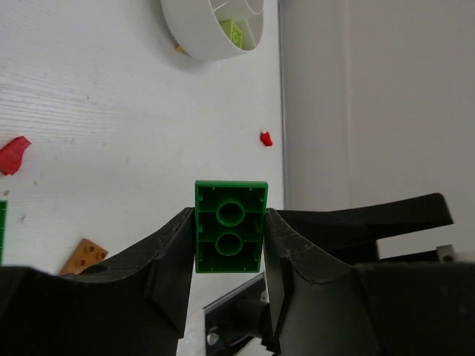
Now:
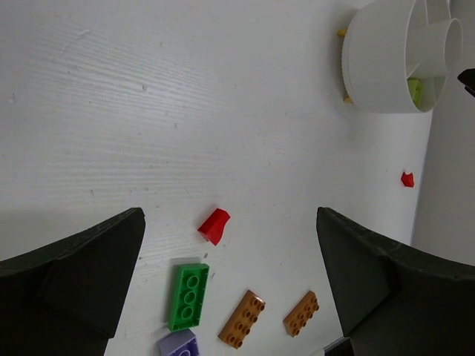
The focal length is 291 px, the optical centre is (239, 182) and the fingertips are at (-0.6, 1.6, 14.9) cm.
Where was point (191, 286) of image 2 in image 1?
out of view
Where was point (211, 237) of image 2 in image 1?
[3, 167]
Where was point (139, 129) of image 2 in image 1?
out of view
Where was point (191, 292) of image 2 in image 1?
out of view
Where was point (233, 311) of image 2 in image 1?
[65, 262]
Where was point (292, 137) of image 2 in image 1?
[116, 75]
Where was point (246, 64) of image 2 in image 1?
out of view
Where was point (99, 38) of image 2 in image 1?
out of view
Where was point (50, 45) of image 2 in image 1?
out of view
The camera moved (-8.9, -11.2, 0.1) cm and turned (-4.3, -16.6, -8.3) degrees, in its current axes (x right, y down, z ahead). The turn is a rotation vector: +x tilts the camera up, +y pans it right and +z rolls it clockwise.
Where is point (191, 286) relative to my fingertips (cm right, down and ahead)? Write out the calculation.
Match in image 1: out of view, so can't triangulate
Estimated depth ≈ 28.5 cm
Right of the camera ≈ -4.8 cm
Down from the camera ≈ 10.3 cm
Offset = (right, down, depth) - fingertips = (-4.8, 10.3, 28.5) - (-0.6, 1.6, 14.9) = (-4.2, 8.7, 13.6) cm
Would the fingertips close on that exact spot? no
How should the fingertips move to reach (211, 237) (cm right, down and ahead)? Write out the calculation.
Match in image 1: (3, 167)
Lens distortion: small
With the camera's turn undone = (3, 167) rotated by (4.3, 16.6, 8.3) degrees = (122, 126)
Shift in y = 126 - 237 = -111 px
Pixels from centre = 126 - 182 = -56 px
Depth = (focal length * move down - pixels from centre * move ahead) / shift = (291 * (-11.2) - (-56) * 0.1) / (-111) = (-3259.2 - (-5.6)) / (-111) = -3253.6 / (-111) = 29.3 cm
Right of the camera = (x - centre x) * depth / focal length = (211 - 239) * 29.3 / 291 = -2.8 cm
Down from the camera = (y - centre y) * depth / focal length = (237 - 182) * 29.3 / 291 = 5.5 cm
Offset = (right, down, depth) - fingertips = (-2.8, 5.5, 29.3) - (-0.6, 1.6, 14.9) = (-2.2, 3.9, 14.4) cm
Would the fingertips close on that exact spot? no
